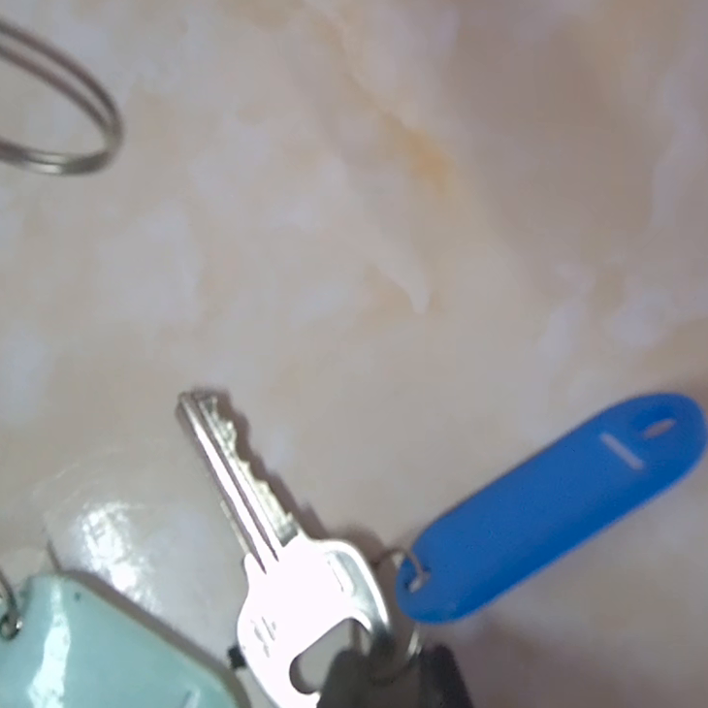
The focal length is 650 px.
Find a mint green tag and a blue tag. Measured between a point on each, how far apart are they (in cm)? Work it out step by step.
Mint green tag: at (112, 697), depth ≈ 10.6 cm
Blue tag: at (629, 451), depth ≈ 9.8 cm
Offset across the image ≈ 9.0 cm
Depth offset = 10.6 - 9.8 = 0.8 cm
Straight-line distance = sqrt(offset across the image^2 + depth offset^2) = sqrt(9.0^2 + 0.8^2) = 9.0 cm
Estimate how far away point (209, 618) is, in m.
0.108
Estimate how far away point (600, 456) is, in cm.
9.8
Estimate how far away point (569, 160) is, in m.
0.115
